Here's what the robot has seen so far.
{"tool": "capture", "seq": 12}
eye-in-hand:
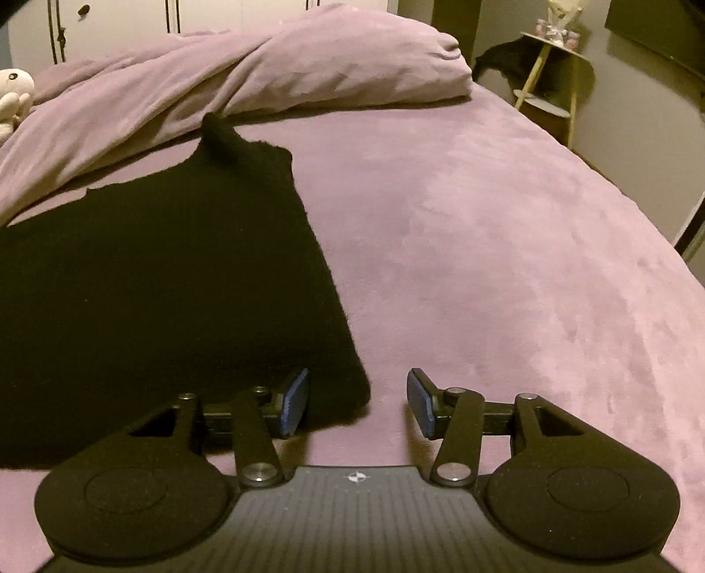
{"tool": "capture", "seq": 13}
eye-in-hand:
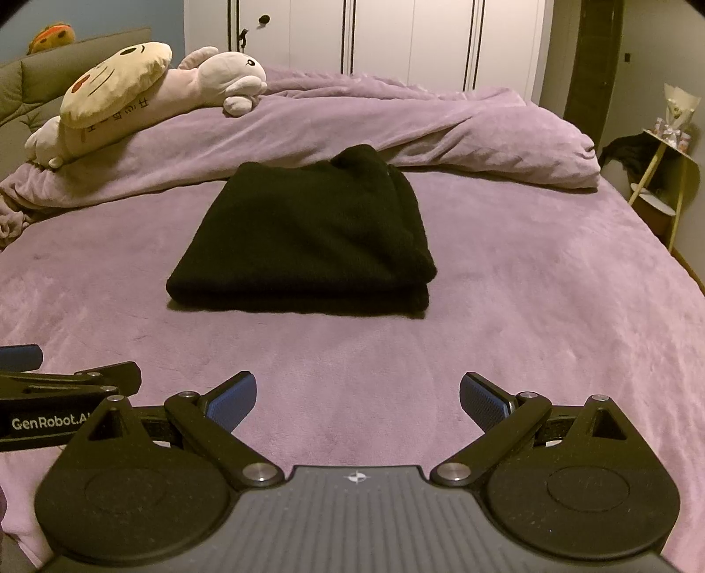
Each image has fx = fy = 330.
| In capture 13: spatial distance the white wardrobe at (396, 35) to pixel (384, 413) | 2175 millimeters |
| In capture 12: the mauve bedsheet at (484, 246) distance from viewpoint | 249 millimeters |
